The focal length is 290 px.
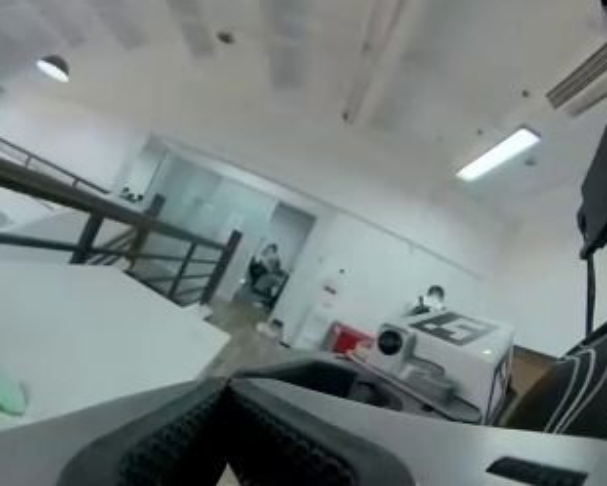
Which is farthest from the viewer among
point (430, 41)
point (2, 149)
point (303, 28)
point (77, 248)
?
point (2, 149)

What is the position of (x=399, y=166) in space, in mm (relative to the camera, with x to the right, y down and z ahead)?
(1513, -1163, 4616)

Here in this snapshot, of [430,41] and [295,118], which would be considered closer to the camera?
[430,41]

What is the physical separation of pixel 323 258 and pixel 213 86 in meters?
3.493

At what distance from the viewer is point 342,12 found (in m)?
2.835

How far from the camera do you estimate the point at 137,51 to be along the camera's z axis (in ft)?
15.091

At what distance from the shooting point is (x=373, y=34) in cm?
276.1

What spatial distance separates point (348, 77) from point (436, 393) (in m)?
4.419

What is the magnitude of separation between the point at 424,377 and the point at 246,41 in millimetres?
4925

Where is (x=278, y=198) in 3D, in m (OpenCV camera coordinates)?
(-0.525, -0.969, 6.321)

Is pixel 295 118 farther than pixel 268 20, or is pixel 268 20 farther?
pixel 295 118

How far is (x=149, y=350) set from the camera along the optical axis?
681 mm

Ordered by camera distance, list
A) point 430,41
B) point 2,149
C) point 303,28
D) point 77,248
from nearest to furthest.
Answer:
point 77,248 → point 430,41 → point 303,28 → point 2,149

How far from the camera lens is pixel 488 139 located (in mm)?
3672

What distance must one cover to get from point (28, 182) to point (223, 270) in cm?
384.2

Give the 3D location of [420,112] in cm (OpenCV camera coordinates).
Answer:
(166.5, -175.1, 390.8)

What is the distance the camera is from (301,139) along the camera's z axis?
460.6 cm

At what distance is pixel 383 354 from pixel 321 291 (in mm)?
4129

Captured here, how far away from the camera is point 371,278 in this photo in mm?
4390

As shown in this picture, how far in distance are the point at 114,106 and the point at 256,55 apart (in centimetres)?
293.4

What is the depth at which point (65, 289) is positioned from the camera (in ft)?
2.232

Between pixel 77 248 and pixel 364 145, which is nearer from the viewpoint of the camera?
pixel 77 248

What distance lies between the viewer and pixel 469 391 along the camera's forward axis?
18.2cm
